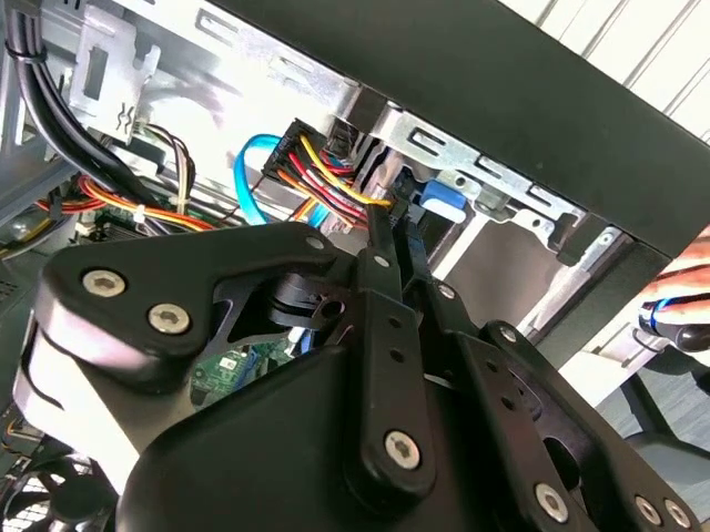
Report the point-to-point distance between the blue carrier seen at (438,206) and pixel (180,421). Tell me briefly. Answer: Straight line: 11.8 cm.
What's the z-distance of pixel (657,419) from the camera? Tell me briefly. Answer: 74.0 cm from the camera.
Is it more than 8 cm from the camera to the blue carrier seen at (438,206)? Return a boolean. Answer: True
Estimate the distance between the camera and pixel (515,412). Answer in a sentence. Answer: It's roughly 8.2 cm from the lens.
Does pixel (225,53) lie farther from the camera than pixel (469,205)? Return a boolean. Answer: False
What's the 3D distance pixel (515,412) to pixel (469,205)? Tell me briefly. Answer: 10.1 cm or so.
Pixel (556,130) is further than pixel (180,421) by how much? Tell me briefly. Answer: 6.9 cm, approximately.
